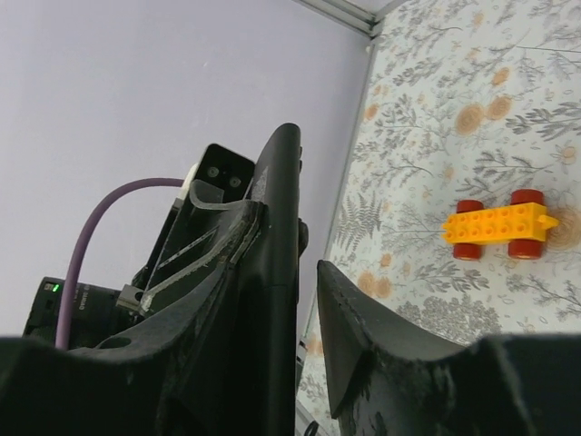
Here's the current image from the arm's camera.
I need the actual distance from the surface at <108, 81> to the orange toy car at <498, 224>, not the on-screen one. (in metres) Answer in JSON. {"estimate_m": 0.592}
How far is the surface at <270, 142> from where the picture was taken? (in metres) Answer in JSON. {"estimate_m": 0.187}
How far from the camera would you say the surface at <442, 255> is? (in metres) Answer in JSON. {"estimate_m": 0.464}
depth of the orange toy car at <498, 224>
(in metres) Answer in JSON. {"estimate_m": 0.374}
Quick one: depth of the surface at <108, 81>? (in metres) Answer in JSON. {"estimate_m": 0.621}
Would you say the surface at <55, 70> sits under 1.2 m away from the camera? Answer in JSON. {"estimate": true}
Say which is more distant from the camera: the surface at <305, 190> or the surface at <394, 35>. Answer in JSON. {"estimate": "surface at <305, 190>"}
